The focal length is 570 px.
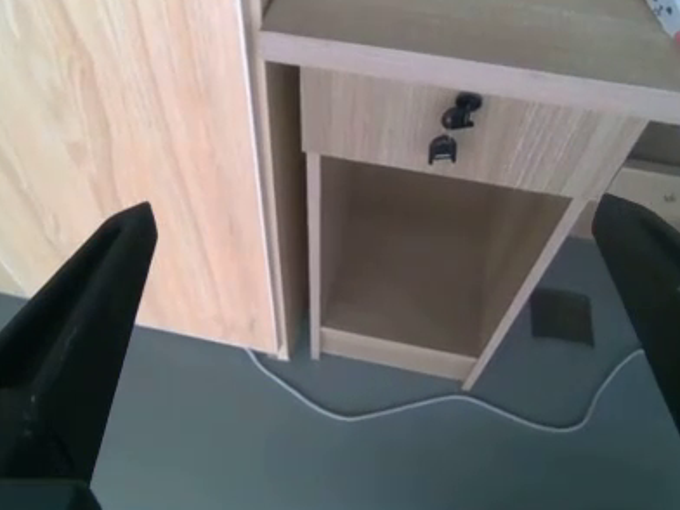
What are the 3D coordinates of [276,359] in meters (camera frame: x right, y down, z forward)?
(-0.114, 0.187, 1.004)

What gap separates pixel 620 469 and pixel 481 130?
726 mm

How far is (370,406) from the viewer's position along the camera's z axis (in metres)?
0.972

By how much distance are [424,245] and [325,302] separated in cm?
23.0

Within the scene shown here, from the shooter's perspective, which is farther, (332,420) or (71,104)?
(332,420)

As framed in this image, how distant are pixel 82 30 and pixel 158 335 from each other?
0.653 meters

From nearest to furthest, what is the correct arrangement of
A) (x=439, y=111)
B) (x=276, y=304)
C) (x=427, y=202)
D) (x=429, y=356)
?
(x=439, y=111) → (x=276, y=304) → (x=429, y=356) → (x=427, y=202)

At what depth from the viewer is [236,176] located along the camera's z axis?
1.927 feet

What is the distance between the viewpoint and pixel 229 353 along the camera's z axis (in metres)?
1.006

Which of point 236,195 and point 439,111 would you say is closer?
point 439,111

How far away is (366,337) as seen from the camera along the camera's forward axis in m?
0.911

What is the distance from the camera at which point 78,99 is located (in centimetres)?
53.1

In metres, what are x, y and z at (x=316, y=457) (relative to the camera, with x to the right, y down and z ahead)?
(-0.040, 0.326, 0.920)

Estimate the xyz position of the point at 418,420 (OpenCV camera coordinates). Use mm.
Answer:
(130, 279, 967)

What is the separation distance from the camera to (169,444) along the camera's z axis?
912mm

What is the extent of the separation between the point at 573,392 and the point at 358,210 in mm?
497

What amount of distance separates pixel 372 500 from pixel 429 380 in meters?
0.224

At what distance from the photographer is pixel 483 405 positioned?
3.260ft

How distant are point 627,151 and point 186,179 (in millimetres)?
424

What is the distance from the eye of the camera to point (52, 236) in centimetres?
74.4

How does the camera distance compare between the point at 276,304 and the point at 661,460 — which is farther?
the point at 661,460

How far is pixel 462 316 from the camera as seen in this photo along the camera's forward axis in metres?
0.938

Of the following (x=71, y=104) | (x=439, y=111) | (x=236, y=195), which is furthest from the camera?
(x=236, y=195)
